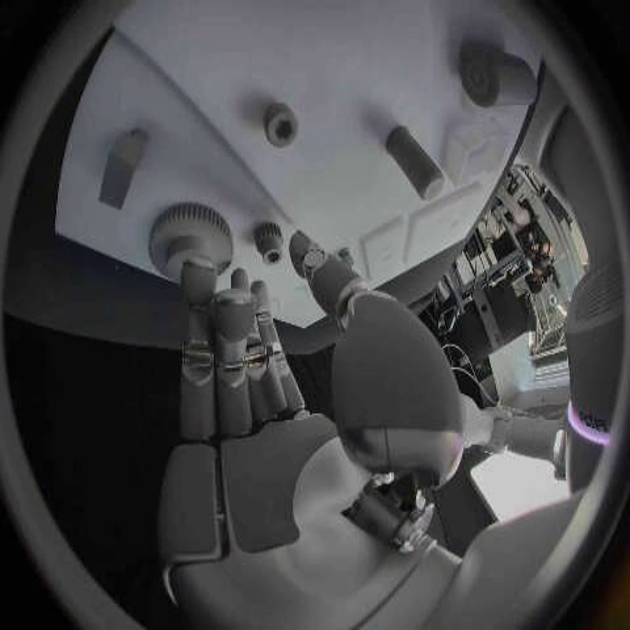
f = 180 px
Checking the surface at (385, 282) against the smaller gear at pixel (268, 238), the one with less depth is the smaller gear at pixel (268, 238).
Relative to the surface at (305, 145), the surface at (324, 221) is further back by 6 cm.
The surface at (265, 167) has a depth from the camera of 8 cm.
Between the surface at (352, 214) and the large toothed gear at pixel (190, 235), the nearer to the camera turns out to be the large toothed gear at pixel (190, 235).
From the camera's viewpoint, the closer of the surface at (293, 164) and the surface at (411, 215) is the surface at (293, 164).
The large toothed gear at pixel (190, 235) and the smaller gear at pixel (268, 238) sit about 5 cm from each other.
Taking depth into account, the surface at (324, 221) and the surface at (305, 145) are 6 cm apart.
